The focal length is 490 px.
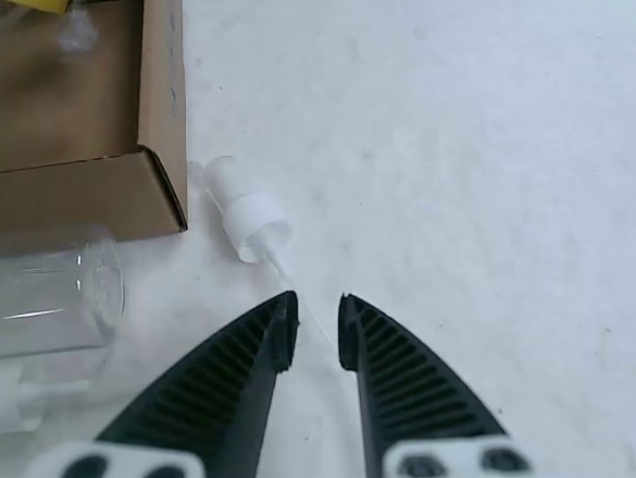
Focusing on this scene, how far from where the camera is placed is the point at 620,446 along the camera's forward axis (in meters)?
0.17

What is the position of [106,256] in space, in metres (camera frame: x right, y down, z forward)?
(-0.080, 0.007, 0.187)

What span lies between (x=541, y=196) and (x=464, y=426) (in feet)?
0.54

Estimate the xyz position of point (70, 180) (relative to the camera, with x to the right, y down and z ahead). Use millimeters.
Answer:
(-82, -19, 164)

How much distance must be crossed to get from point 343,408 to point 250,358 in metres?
0.08

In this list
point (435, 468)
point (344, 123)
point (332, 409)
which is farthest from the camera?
point (344, 123)

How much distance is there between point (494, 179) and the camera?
0.742ft

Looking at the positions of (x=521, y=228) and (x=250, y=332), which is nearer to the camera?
(x=250, y=332)

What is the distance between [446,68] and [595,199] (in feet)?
0.33

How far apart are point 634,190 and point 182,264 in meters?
0.21

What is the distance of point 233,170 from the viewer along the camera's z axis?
209 millimetres

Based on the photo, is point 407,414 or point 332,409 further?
point 332,409

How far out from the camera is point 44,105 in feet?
0.81

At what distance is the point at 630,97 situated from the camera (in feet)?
0.84

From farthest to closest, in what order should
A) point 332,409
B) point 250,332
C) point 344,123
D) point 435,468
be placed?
point 344,123
point 332,409
point 250,332
point 435,468

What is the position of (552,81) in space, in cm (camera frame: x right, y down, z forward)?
(12.5, -8.4, 26.0)

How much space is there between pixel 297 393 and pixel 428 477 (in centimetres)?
10.6

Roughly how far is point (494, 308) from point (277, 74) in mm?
157

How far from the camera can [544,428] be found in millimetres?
173

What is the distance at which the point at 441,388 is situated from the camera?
9.6 cm

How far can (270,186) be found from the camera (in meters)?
0.22

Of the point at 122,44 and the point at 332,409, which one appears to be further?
the point at 122,44

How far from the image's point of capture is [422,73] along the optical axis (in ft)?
0.85
